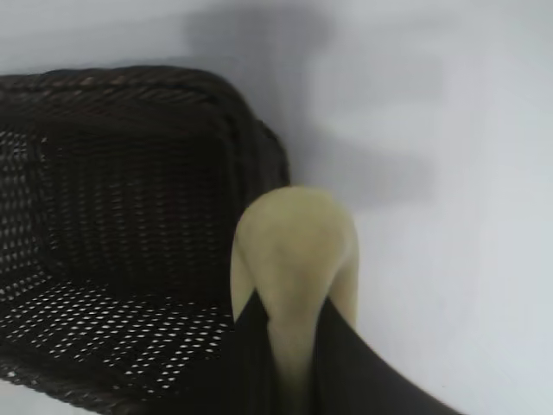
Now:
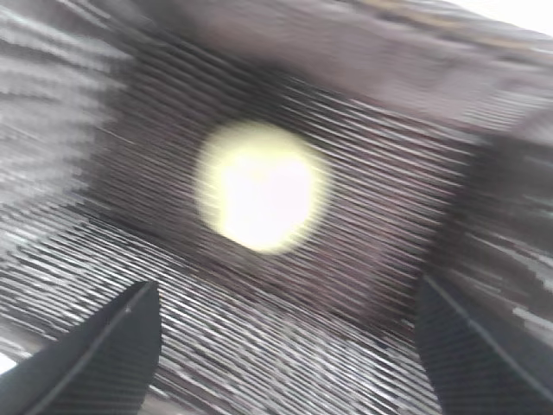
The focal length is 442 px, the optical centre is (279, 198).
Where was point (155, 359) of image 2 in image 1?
on the gripper
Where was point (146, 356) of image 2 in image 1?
on the gripper
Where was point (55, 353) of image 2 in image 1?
on the gripper
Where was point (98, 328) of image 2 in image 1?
on the gripper
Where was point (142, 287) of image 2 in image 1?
on the gripper
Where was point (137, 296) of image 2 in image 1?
on the gripper
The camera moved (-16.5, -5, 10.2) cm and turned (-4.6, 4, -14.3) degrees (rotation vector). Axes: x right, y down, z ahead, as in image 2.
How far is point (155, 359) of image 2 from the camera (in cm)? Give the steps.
Match in image 1: it moves with the camera, so can't triangulate
Depth by eye ≈ 11.6 cm
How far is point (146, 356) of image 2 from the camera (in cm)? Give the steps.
Match in image 1: it moves with the camera, so can't triangulate
Depth by eye ≈ 11.1 cm
